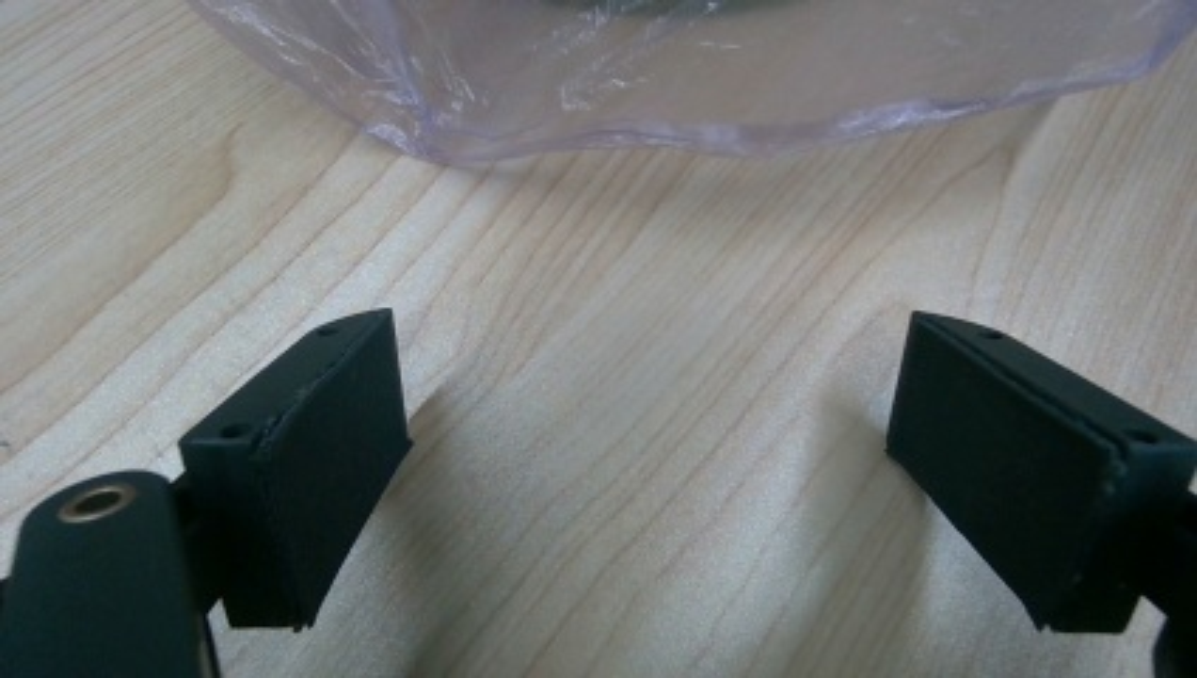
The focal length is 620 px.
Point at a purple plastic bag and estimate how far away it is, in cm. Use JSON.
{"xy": [472, 77], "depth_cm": 13.8}
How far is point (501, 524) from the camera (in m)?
0.095
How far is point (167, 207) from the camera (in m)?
0.123
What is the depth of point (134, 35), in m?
0.145
